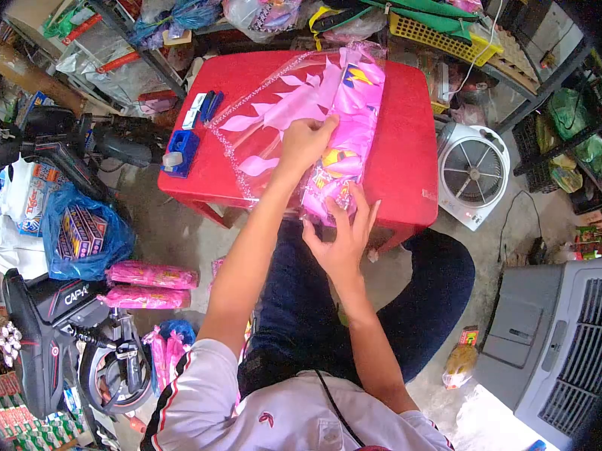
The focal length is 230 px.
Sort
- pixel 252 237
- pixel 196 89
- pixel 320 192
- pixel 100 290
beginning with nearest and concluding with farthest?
pixel 252 237 < pixel 320 192 < pixel 196 89 < pixel 100 290

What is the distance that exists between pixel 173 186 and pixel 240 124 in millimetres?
208

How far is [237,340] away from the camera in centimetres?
31.8

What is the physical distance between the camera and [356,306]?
0.374 metres

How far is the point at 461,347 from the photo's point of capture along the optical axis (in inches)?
29.81

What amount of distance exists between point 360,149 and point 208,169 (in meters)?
0.322

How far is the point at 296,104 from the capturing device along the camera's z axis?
44.1 cm

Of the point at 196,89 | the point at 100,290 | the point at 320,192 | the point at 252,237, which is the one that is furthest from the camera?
the point at 100,290

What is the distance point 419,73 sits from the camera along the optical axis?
444 mm

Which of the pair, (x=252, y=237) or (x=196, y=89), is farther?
(x=196, y=89)

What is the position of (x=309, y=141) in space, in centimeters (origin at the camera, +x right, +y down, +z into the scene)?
(1.3, -13.0, 34.0)

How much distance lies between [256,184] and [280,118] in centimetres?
14.3

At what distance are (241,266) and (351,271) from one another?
0.591 ft

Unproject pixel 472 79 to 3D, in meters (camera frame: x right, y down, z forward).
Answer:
(0.703, -0.583, 0.591)

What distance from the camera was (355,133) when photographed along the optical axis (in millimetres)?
375

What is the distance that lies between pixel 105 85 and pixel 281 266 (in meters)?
1.442

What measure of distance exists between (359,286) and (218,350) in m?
0.256

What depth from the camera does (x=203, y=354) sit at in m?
0.237

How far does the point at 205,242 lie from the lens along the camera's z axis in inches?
36.74

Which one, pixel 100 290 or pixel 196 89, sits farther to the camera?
pixel 100 290

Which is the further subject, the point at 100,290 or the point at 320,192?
the point at 100,290

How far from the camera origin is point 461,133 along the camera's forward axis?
0.648 metres

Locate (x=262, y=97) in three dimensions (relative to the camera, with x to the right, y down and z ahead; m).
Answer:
(-0.087, -0.301, 0.480)
